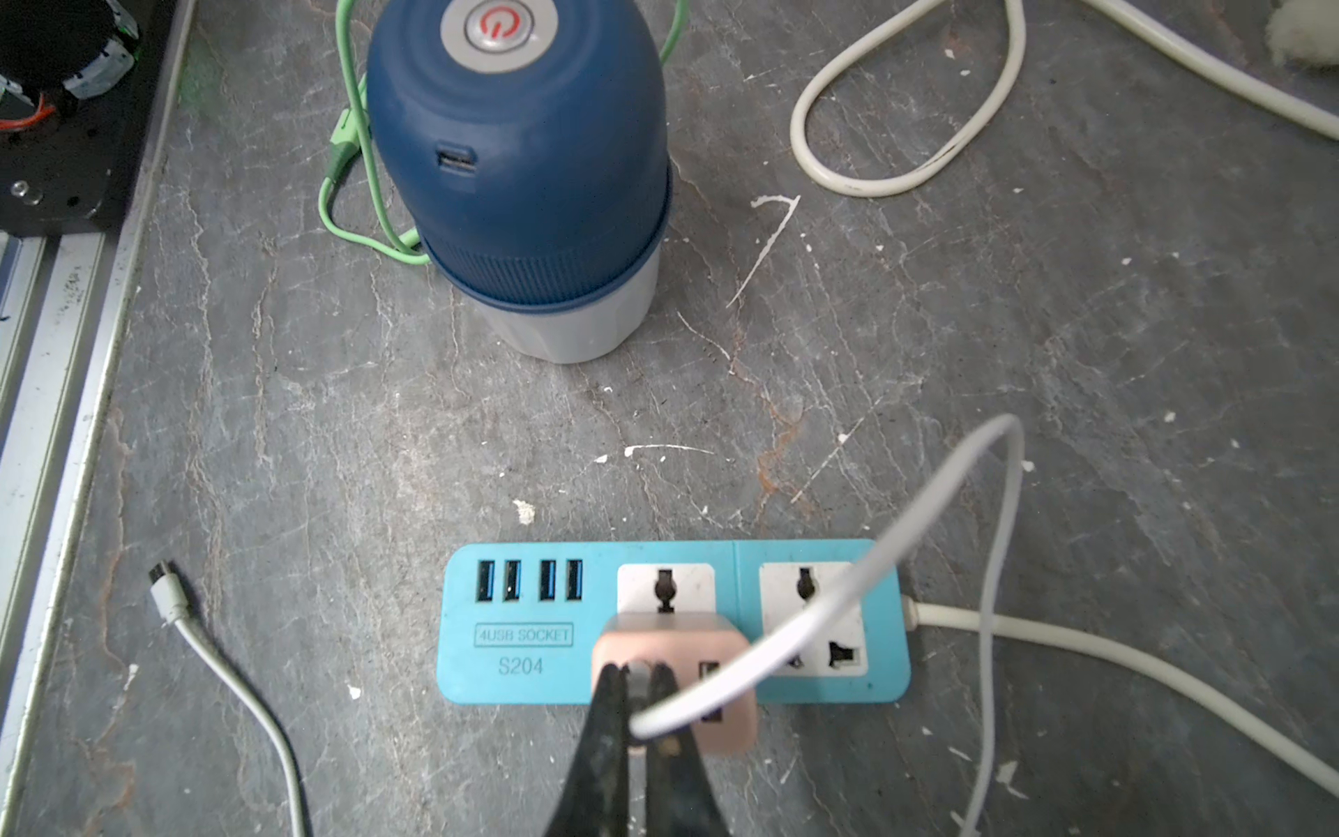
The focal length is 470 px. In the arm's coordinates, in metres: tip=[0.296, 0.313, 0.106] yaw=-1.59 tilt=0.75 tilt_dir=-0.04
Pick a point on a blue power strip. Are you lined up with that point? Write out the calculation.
Blue power strip: at (527, 597)
Spot straight below the gripper: (642, 629)
Offset right in the image ≈ -0.040 m
Offset up in the image ≈ 0.012 m
Image right, in the arm's axes = (cos(yaw), sin(yaw)) = (cos(-1.59), sin(-1.59)) = (-0.019, -1.000)
Image up, in the arm's axes = (-sin(yaw), cos(yaw)) = (1.000, -0.019)
Move = offset right × image right + offset up × image up = -0.040 × (-0.019, -1.000) + 0.012 × (1.000, -0.019) = (0.013, 0.040) m
Goal = tip + move = (0.296, 0.313) + (0.013, 0.040) = (0.309, 0.353) m
Length of the move = √(0.013² + 0.040²) = 0.042 m
Lined up (within 0.02 m)? 0.042 ≥ 0.02, so no
